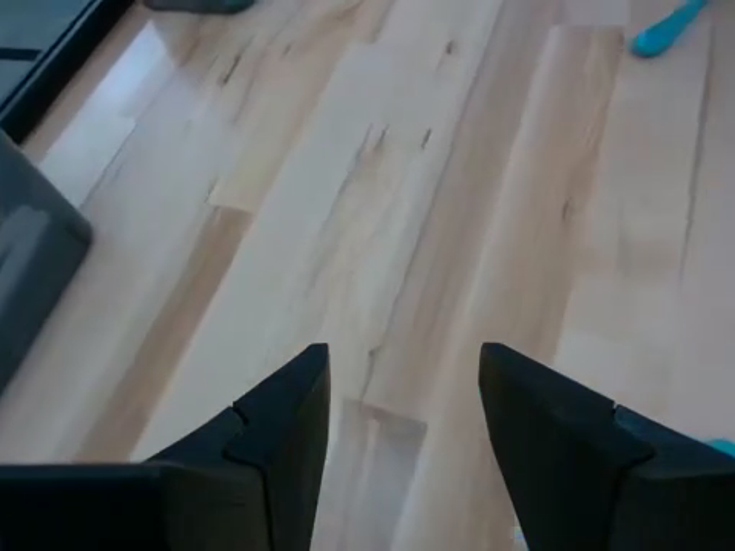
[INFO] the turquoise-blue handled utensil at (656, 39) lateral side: right
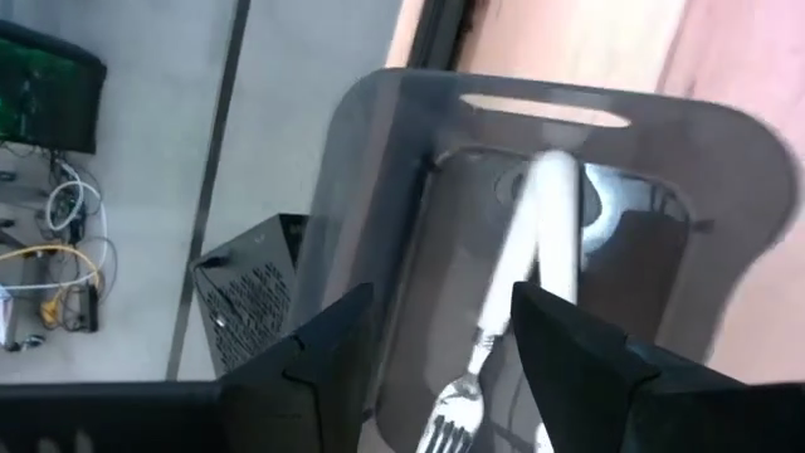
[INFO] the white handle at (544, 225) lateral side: right
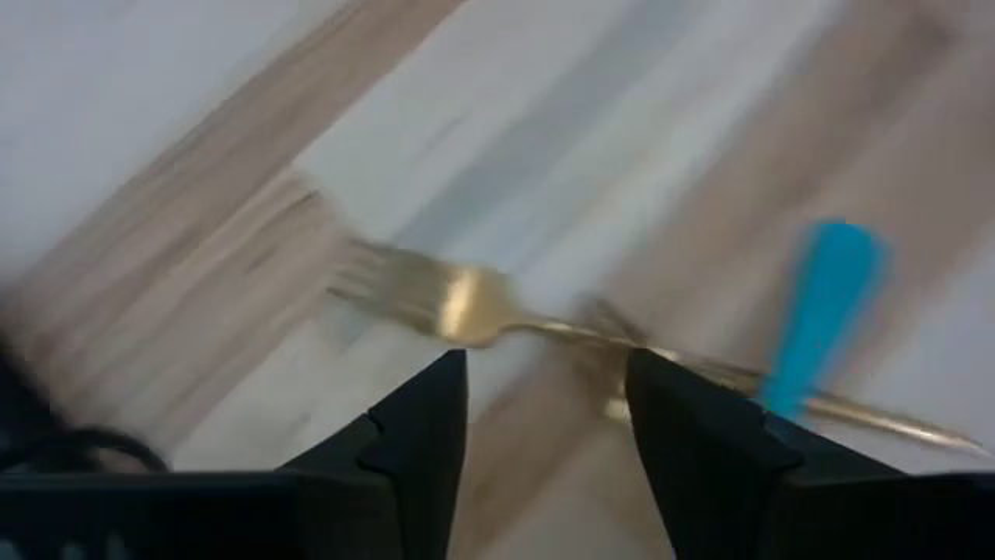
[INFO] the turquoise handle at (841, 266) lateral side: right
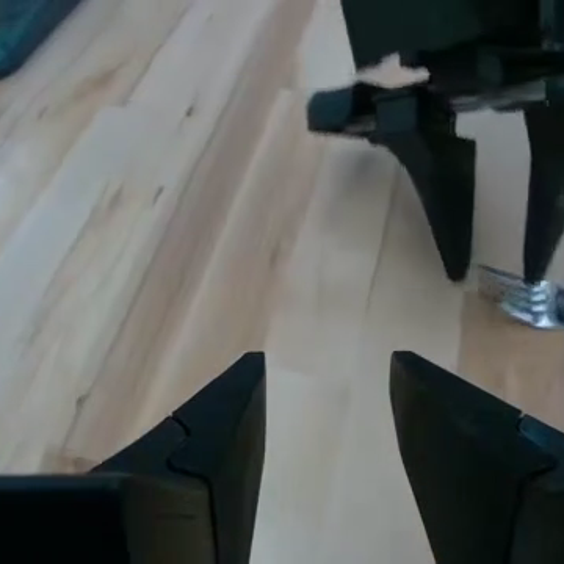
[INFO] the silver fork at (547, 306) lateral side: right
